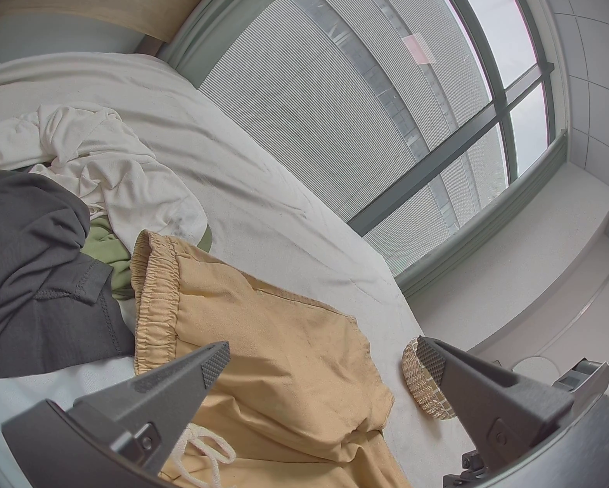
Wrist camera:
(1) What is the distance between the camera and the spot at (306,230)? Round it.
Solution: The camera is separated from the spot at (306,230) by 0.6 m.
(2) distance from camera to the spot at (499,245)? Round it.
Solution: The spot at (499,245) has a depth from the camera of 1.5 m.
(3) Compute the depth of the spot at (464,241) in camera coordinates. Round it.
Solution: From where the picture was taken, the spot at (464,241) is about 1.5 m away.
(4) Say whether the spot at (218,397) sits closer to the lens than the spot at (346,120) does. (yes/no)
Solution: Yes.
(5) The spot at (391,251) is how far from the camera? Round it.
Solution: By my estimate, the spot at (391,251) is 1.6 m from the camera.
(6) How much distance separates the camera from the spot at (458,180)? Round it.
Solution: The distance from the camera to the spot at (458,180) is 1.3 m.
